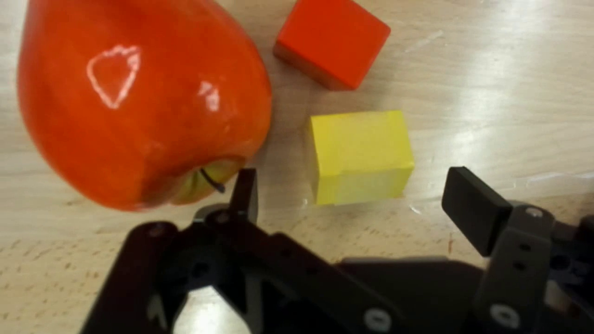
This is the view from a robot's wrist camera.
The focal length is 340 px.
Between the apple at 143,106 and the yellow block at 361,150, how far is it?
About 8.2cm.
